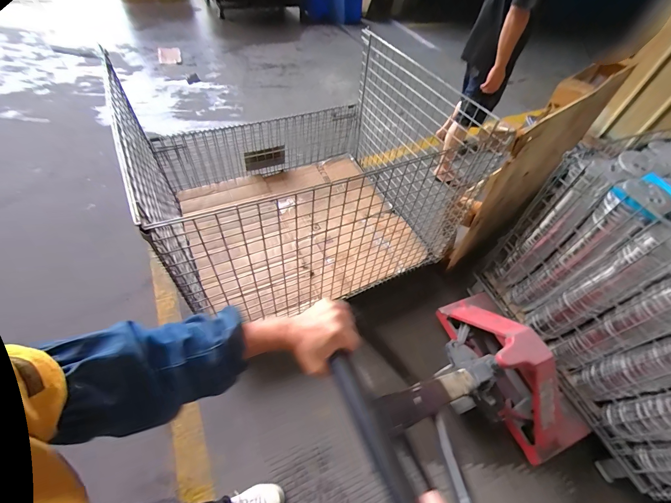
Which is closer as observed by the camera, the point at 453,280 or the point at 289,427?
the point at 289,427

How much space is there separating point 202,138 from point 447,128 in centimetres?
120.8

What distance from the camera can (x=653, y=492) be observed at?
3.499 feet

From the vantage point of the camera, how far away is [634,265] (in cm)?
94.4

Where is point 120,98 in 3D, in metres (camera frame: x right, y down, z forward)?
(-0.754, -0.535, 1.064)

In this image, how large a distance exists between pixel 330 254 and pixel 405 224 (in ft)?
1.073

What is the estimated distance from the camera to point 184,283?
0.877 meters

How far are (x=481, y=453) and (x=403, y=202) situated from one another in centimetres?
104.8

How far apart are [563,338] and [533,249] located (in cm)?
40.3

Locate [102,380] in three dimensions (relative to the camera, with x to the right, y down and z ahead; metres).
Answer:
(-0.221, 0.123, 0.289)

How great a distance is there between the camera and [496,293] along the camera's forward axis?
4.982ft

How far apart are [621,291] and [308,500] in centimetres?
130.5

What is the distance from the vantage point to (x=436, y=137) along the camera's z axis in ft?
4.903

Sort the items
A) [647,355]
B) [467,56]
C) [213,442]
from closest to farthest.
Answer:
1. [647,355]
2. [213,442]
3. [467,56]

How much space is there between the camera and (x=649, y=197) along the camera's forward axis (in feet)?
2.937

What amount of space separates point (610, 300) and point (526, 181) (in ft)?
2.284

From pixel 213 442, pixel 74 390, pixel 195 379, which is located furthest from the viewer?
pixel 213 442

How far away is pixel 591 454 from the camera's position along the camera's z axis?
1.215 meters

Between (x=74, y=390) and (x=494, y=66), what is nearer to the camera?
(x=74, y=390)

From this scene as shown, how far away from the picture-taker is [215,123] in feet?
7.957

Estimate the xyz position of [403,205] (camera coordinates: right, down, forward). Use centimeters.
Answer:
(24.0, -16.3, 107.0)

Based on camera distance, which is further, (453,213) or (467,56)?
(467,56)

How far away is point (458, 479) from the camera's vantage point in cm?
45.1
